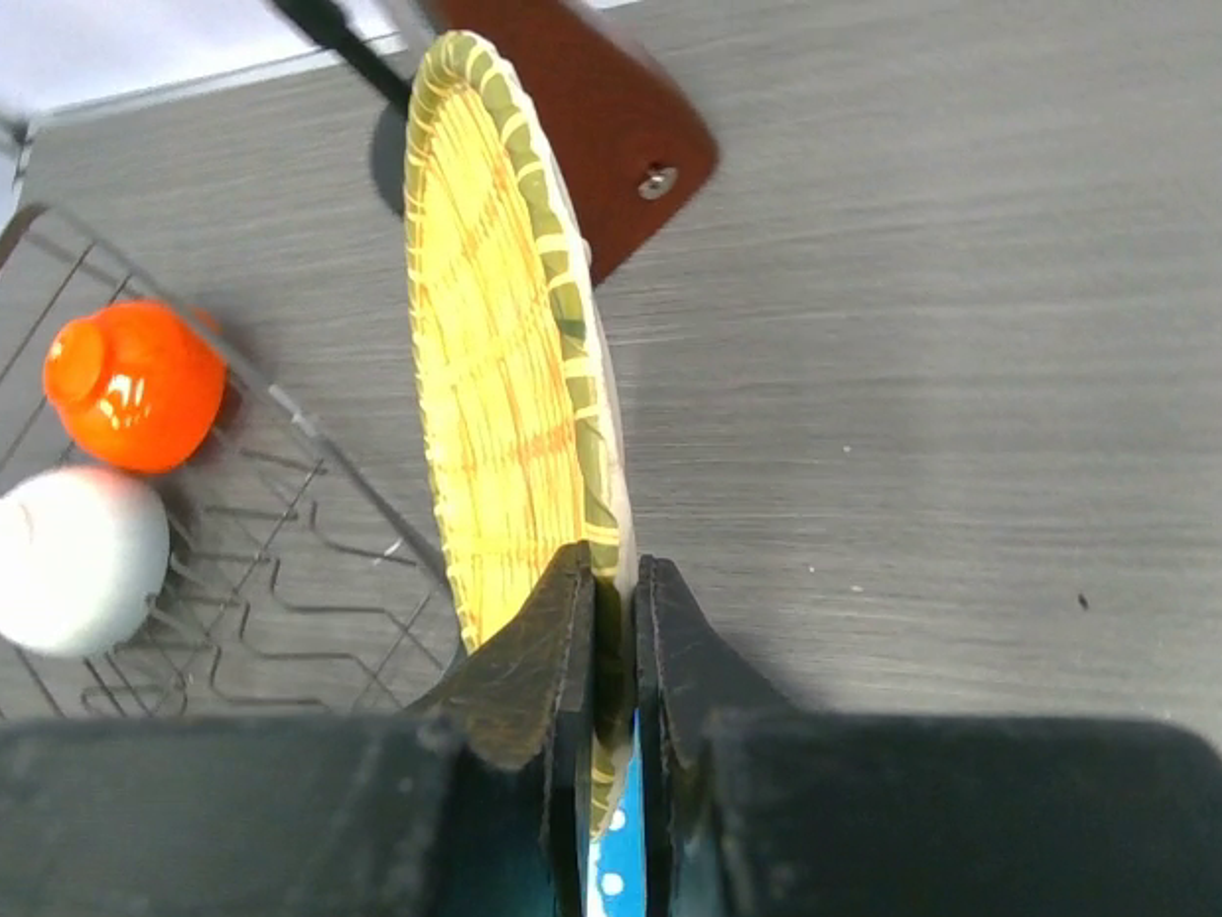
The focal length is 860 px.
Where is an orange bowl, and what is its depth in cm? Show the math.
Position in the image: (133, 373)
Opposite edges: (68, 321), (195, 448)
Size in pixels = sqrt((195 - 68)^2 + (448 - 321)^2) = 180 px
Real size: about 9.9 cm
Distance from the camera = focal length * real size / size in pixels = 860 * 9.9 / 180 = 47.3 cm
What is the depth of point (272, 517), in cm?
51.5
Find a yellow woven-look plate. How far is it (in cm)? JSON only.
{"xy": [509, 344], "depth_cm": 19.3}
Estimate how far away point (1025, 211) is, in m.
0.386
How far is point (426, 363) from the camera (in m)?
0.260
